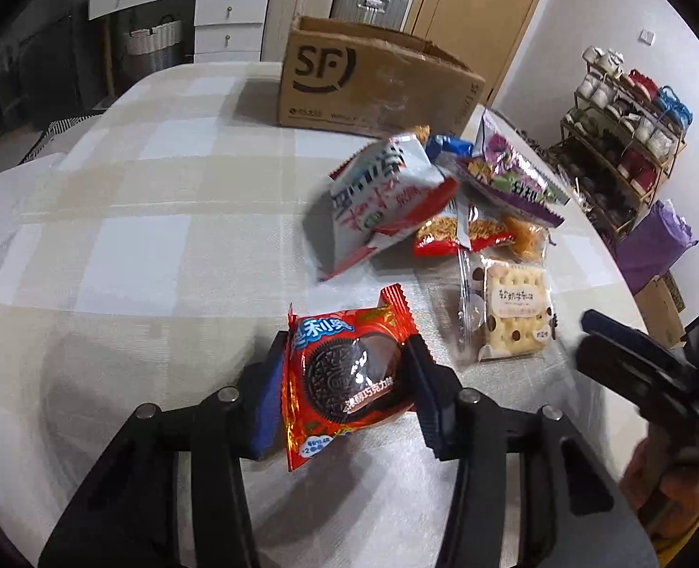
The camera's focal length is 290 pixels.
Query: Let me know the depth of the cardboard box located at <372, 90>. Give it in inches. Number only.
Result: 9.2
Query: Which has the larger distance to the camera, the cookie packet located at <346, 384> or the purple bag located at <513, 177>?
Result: purple bag
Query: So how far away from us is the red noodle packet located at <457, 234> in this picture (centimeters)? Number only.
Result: 17.3
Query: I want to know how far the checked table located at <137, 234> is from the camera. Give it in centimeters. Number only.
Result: 16.1
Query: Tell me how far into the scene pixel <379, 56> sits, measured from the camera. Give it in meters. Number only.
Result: 0.202
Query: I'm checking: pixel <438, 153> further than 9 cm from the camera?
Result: yes
